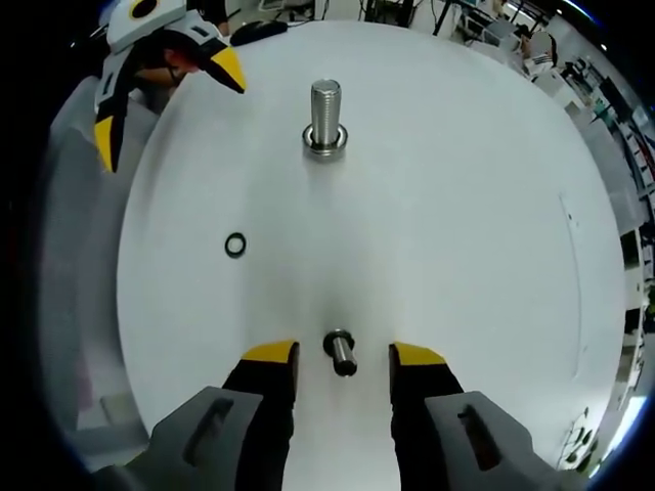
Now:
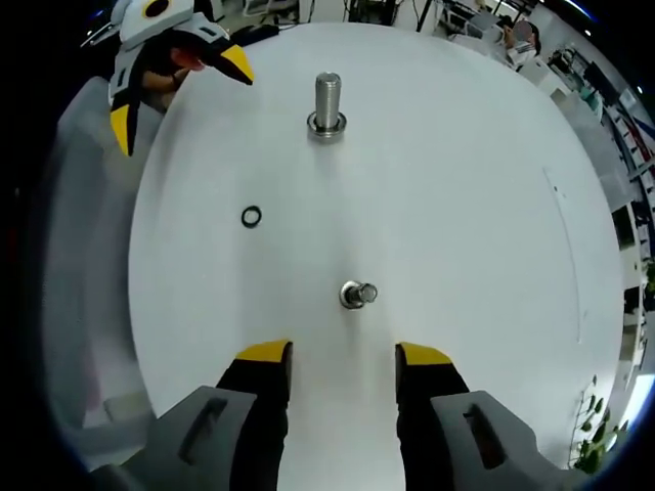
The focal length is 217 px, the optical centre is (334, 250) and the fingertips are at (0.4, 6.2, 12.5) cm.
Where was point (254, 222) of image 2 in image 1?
[238, 251]
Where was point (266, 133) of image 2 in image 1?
[258, 146]
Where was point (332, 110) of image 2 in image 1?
[330, 125]
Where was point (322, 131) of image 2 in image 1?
[320, 148]
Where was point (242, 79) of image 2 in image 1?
[233, 86]
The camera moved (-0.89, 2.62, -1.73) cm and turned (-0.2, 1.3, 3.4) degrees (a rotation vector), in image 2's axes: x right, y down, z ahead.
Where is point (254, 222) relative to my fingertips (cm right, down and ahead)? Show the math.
In image 1: (238, 251)
Lens distortion: small
Corrected for the turn = (238, 251) rotated by (0.2, -1.3, -3.4) degrees = (232, 256)
Shift in y = 256 − 222 = 34 px
Pixels from centre = 256 − 250 = 6 px
Depth = (focal length × move down − pixels from centre × move ahead) ÷ shift = (217 × 2.62 − 6 × (-1.73)) ÷ 34 = (568.54 − (-10.38)) ÷ 34 = 578.92 ÷ 34 = 17.0 cm
Right of the camera ≈ -6.6 cm
Down from the camera ≈ -2.3 cm
Offset = (right, down, depth) − fingertips = (-6.6, -2.3, 17.0) − (0.4, 6.2, 12.5) = (-7.0, -8.5, 4.5) cm
Between the fingers? no
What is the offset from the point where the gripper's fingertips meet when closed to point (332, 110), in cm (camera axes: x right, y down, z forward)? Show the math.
In image 1: (330, 125)
Lens distortion: large, but it has little effect on this depth
Corrected for the turn = (330, 125) rotated by (0.2, -1.3, -3.4) degrees = (318, 124)
Shift in x = 318 − 332 = -14 px
Pixels from centre = 318 − 334 = -16 px
Depth = (focal length × move right − pixels from centre × move ahead) ÷ shift = (217 × (-0.89) − (-16) × (-1.73)) ÷ (-14) = (-193.13 − 27.68) ÷ (-14) = -220.81 ÷ (-14) = 15.8 cm
Right of the camera ≈ -0.2 cm
Down from the camera ≈ -11.9 cm
Offset = (right, down, depth) − fingertips = (-0.2, -11.9, 15.8) − (0.4, 6.2, 12.5) = (-0.6, -18.1, 3.3) cm
Between the fingers? no
